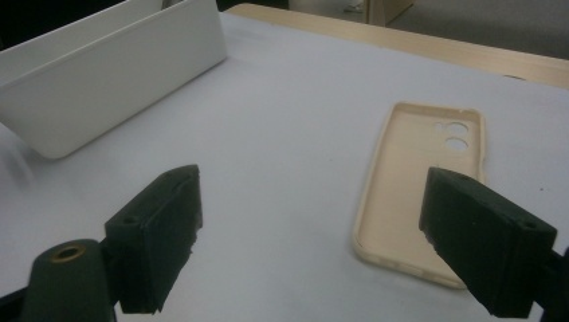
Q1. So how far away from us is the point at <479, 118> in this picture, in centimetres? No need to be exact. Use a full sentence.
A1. Seen from the camera, the point at <479, 118> lies at a depth of 25 centimetres.

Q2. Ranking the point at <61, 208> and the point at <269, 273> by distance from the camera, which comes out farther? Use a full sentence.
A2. As for the point at <61, 208> and the point at <269, 273>, the farther away is the point at <61, 208>.

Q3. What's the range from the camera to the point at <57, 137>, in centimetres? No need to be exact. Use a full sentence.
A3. The point at <57, 137> is at a depth of 31 centimetres.

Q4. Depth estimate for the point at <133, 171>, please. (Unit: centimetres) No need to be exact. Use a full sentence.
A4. The camera sees the point at <133, 171> at a depth of 29 centimetres.

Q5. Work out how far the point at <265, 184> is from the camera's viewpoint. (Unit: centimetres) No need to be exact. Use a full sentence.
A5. Looking through the camera, the point at <265, 184> is about 25 centimetres away.

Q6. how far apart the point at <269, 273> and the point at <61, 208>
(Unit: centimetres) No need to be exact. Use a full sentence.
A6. The Euclidean distance from the point at <269, 273> to the point at <61, 208> measures 21 centimetres.

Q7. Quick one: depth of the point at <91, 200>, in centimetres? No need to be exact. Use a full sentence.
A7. The point at <91, 200> is at a depth of 27 centimetres.

